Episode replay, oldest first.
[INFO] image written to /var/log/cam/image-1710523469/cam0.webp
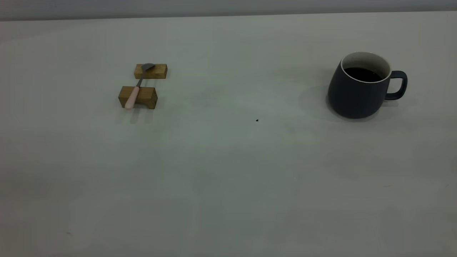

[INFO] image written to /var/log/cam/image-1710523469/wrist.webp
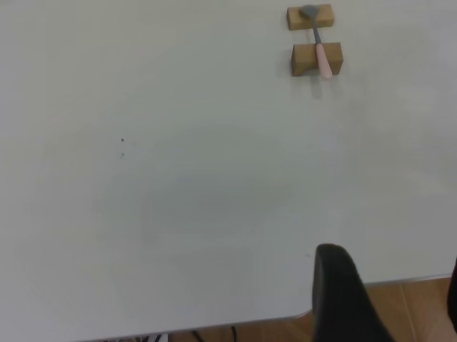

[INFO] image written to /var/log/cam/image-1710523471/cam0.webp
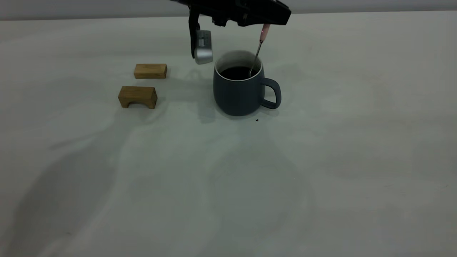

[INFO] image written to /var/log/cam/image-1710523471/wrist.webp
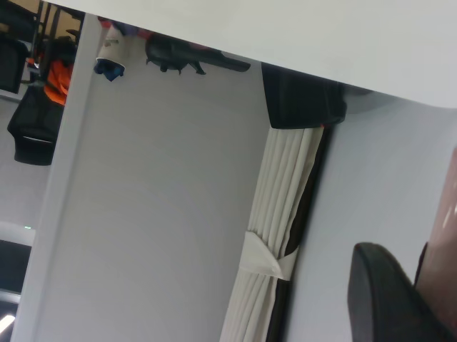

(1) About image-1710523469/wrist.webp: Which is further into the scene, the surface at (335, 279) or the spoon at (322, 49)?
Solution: The spoon at (322, 49)
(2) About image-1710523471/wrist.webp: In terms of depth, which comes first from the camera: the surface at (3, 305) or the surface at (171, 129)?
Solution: The surface at (171, 129)
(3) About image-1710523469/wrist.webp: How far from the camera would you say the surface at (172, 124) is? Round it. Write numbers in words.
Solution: Fifty-seven centimetres
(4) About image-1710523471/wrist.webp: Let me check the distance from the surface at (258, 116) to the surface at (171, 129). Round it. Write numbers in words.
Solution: Thirty-two centimetres
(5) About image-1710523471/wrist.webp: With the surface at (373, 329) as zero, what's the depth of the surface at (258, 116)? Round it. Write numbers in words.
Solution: One hundred forty-nine centimetres
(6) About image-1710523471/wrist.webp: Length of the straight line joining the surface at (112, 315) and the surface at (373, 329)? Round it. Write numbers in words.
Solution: One hundred sixty-seven centimetres
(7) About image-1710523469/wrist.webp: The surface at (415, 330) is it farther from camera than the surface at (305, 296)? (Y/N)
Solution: Y
